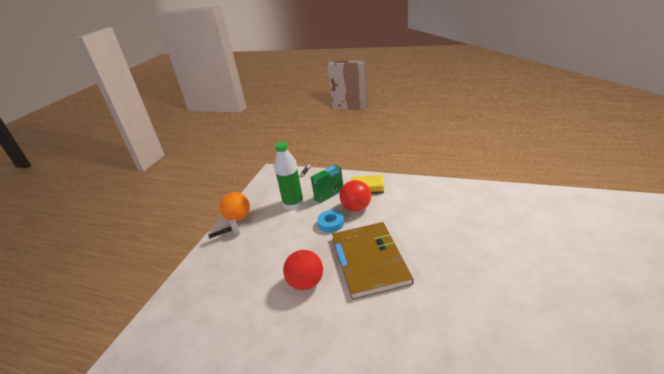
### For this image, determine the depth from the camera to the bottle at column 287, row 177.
around 95.0 centimetres

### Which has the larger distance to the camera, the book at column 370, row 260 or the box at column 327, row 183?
the box

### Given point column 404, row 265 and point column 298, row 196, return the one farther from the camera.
point column 298, row 196

